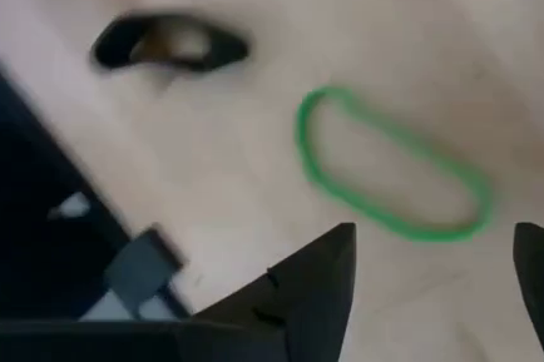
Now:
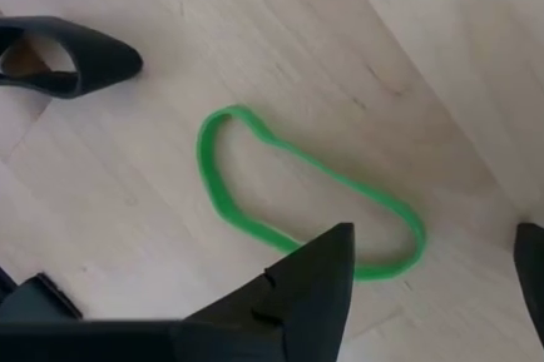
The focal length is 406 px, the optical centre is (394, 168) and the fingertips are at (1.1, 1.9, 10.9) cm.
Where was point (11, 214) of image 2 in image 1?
[135, 175]
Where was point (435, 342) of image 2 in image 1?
[492, 302]
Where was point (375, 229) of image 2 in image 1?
[444, 197]
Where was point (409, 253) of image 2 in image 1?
[473, 220]
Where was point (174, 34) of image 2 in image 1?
[283, 22]
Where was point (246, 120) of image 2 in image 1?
[339, 99]
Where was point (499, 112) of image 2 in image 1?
out of view
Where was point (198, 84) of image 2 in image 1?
[301, 65]
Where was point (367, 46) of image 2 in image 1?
[449, 34]
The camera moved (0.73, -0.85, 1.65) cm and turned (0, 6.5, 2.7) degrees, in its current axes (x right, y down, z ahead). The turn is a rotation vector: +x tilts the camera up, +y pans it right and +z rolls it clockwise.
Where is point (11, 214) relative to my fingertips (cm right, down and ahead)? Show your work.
In image 1: (135, 175)
Lens distortion: small
Corrected for the turn = (135, 175) rotated by (0, -6.5, -2.7) degrees = (66, 190)
Parallax in x = 66 − 11 = 55 px
Pixels from centre = 66 − 394 = -328 px
Depth = (focal length × move right − pixels from centre × move ahead) ÷ parallax = (406 × 0.73 − (-328) × 1.65) ÷ 55 = (296.38 − (-541.2)) ÷ 55 = 837.58 ÷ 55 = 15.2 cm
Right of the camera ≈ -14.5 cm
Down from the camera ≈ 1.8 cm
From the fingertips = (right, down, depth) − fingertips = (-14.5, 1.8, 15.2) − (1.1, 1.9, 10.9) = (-15.6, -0.1, 4.3) cm
Between the fingers? no
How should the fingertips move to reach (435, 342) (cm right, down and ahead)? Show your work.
In image 1: (492, 302)
Lens distortion: small
Corrected for the turn = (492, 302) rotated by (0, -6.5, -2.7) degrees = (450, 296)
Parallax in y = 296 − 342 = -46 px
Pixels from centre = 296 − 168 = 128 px
Depth = (focal length × move down − pixels from centre × move ahead) ÷ parallax = (406 × (-0.85) − 128 × 1.65) ÷ (-46) = (-345.1 − 211.2) ÷ (-46) = -556.3 ÷ (-46) = 12.1 cm
Right of the camera = (x − centre x) × depth ÷ focal length = (435 − 394) × 12.1 ÷ 406 = 1.2 cm
Down from the camera = (y − centre y) × depth ÷ focal length = (342 − 168) × 12.1 ÷ 406 = 5.2 cm
From the fingertips = (right, down, depth) − fingertips = (1.2, 5.2, 12.1) − (1.1, 1.9, 10.9) = (0.1, 3.3, 1.2) cm
Between the fingers? no
